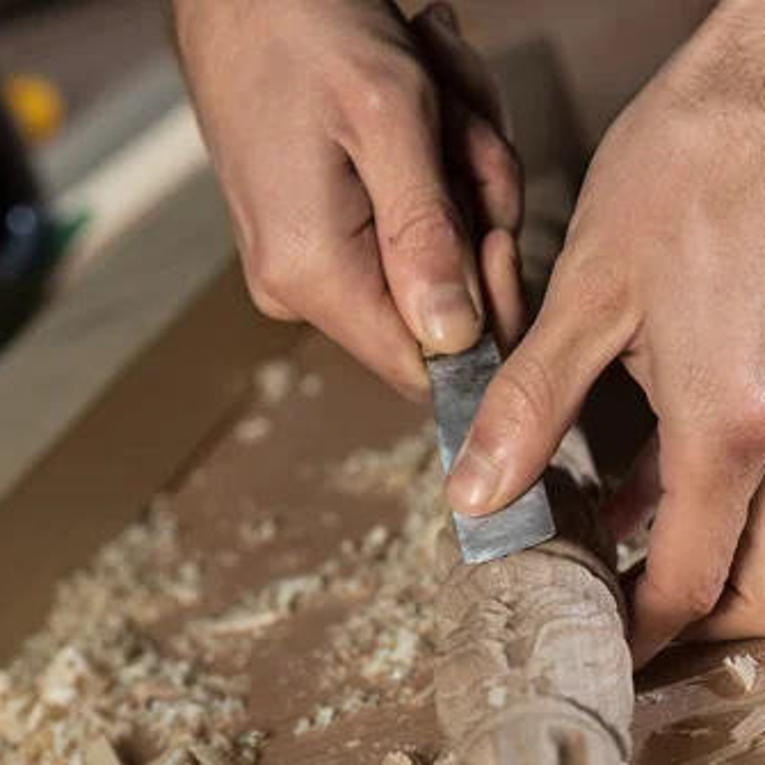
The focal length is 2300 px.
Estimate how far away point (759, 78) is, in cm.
61.8
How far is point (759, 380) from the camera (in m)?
0.605
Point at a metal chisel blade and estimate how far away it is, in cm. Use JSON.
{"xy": [453, 430], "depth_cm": 63.2}
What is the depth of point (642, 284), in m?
0.605
